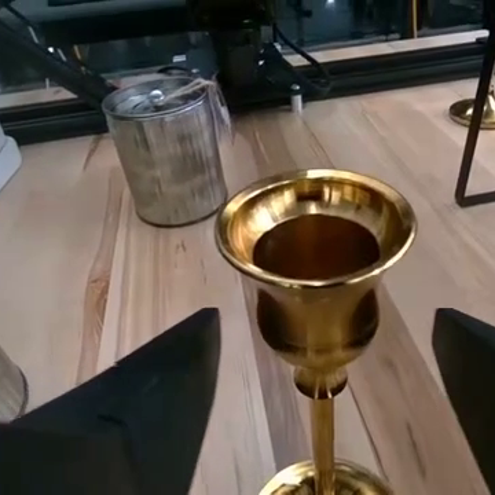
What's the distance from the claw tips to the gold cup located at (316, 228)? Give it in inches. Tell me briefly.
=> Looks like 1.2 inches.
